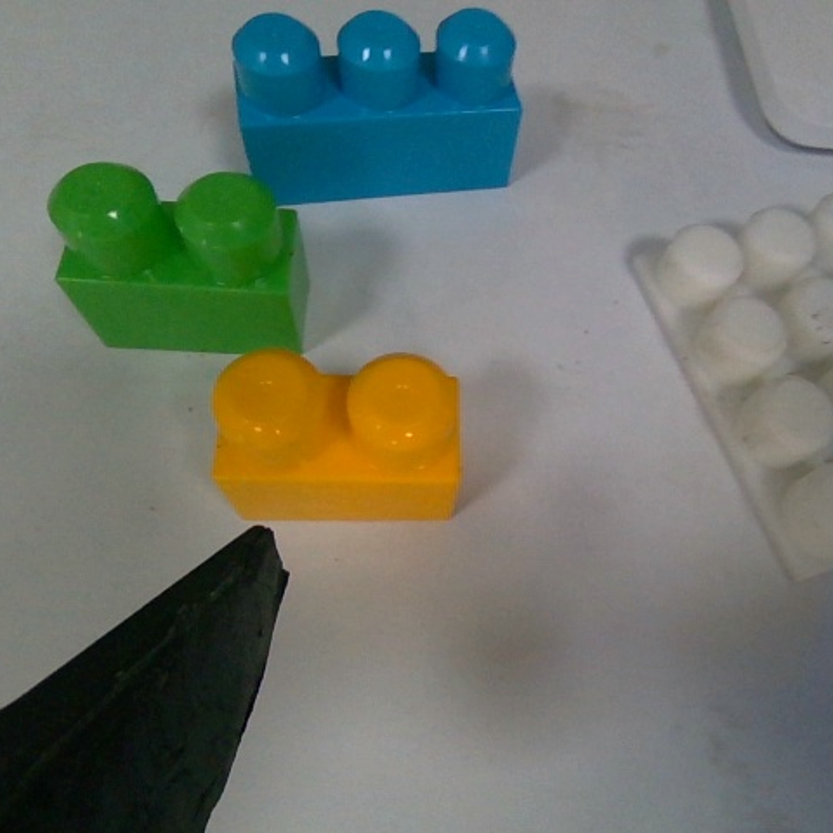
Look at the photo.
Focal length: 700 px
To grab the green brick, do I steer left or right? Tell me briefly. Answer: I'm going with left.
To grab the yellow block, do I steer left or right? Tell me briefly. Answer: I'm going with left.
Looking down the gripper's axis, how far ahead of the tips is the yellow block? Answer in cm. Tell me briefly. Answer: Close to 7.2 cm.
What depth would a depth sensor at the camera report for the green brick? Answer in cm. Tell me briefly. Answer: Its depth is about 19.4 cm.
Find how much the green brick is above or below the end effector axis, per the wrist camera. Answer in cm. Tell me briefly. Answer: 1.0 cm up.
